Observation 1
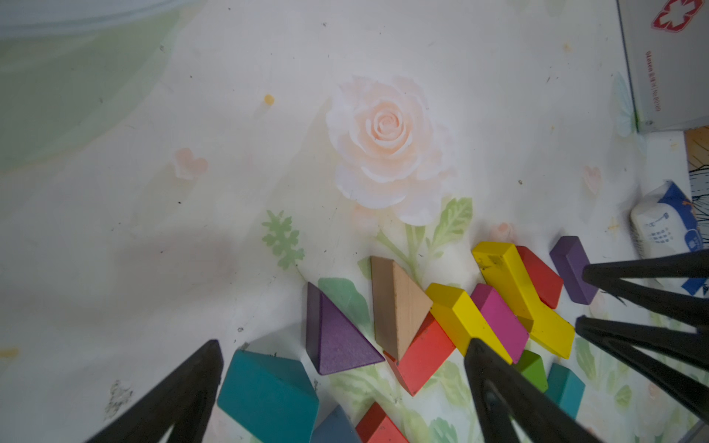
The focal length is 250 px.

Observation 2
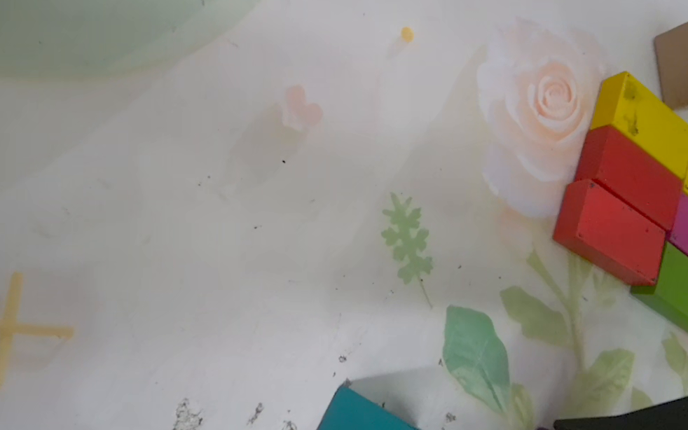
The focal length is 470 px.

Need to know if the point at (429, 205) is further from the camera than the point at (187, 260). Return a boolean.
true

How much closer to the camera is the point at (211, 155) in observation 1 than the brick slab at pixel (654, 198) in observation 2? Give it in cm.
9.1 cm

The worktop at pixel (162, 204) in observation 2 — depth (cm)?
16.7 cm

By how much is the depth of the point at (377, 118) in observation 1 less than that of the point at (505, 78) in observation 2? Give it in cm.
3.8 cm

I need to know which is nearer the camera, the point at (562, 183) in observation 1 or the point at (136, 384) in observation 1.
the point at (136, 384) in observation 1

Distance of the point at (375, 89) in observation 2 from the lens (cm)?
20.1 cm

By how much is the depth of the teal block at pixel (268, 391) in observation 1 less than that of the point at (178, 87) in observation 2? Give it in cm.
4.6 cm

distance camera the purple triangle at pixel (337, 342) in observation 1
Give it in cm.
13.6 cm

